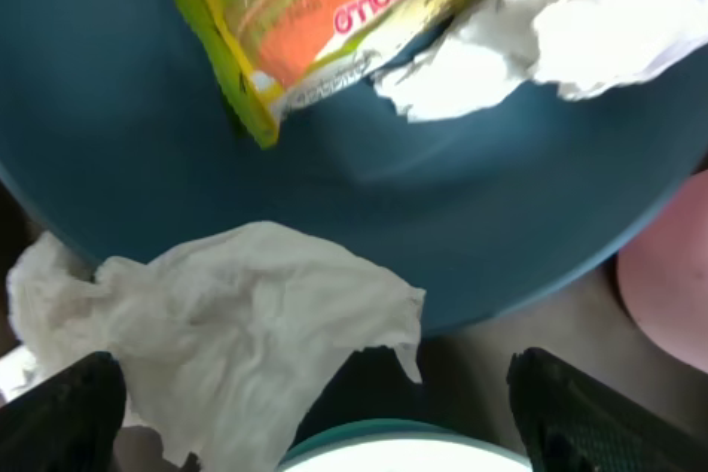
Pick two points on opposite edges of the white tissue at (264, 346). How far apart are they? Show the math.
Actual size ≈ 8.0 cm
Endpoints: (37, 359), (419, 338)
Size in the image = sqrt((419 - 37)^2 + (359 - 338)^2) = 383 px
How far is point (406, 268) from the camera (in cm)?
12.6
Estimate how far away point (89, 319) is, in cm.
9.8
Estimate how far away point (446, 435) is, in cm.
10.4
